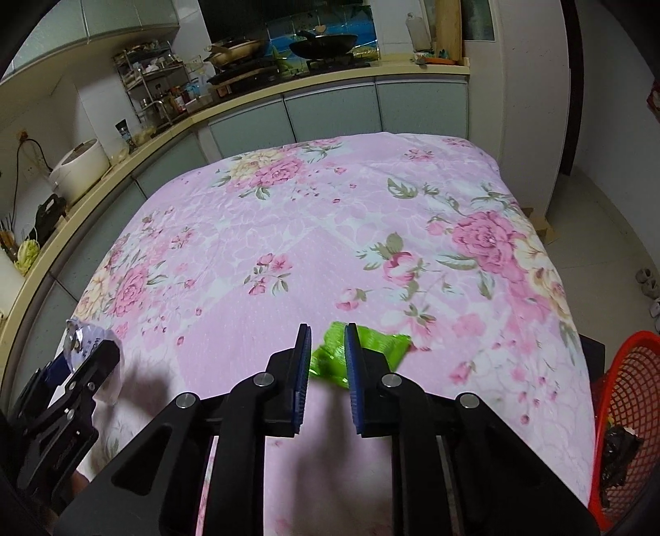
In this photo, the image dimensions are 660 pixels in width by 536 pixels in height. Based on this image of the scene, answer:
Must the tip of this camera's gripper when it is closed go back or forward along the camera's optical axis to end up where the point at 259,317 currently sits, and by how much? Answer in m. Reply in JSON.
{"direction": "forward", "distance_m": 0.066}

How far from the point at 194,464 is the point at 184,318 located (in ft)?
0.629

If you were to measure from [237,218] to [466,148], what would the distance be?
0.356m

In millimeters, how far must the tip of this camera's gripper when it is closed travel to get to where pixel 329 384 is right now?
40

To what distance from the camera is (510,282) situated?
6.18 inches

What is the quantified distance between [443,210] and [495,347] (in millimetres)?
146

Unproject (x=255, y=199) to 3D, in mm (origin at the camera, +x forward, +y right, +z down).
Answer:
(316, -96, -95)

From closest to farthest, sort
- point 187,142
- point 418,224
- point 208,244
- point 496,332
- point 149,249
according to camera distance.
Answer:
point 496,332 < point 418,224 < point 208,244 < point 149,249 < point 187,142

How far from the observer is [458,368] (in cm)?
13.1

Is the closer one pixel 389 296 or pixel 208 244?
pixel 389 296

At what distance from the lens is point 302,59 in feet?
3.495

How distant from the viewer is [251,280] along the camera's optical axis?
22.4 centimetres

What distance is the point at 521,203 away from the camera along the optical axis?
0.773m

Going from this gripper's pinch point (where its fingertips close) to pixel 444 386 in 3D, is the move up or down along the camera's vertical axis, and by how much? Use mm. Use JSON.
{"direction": "down", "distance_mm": 32}

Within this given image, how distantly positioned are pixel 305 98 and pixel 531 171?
2.982 ft

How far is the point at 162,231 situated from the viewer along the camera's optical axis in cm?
33.0

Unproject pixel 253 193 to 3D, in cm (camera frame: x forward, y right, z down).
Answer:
(32.8, -10.3, -10.7)

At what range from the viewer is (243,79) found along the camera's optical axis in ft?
2.932

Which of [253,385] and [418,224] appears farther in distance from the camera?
[418,224]

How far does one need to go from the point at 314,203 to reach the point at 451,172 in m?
0.178

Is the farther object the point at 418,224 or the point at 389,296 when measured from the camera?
the point at 418,224

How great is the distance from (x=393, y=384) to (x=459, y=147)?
0.390 meters

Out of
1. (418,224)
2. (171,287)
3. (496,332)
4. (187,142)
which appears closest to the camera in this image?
(496,332)

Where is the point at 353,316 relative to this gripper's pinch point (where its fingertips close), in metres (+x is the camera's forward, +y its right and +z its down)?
(0.049, 0.017, -0.004)

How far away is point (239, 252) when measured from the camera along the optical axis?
253mm

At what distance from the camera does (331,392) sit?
145 mm

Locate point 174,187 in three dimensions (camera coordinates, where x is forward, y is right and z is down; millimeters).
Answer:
(417, -303, -166)
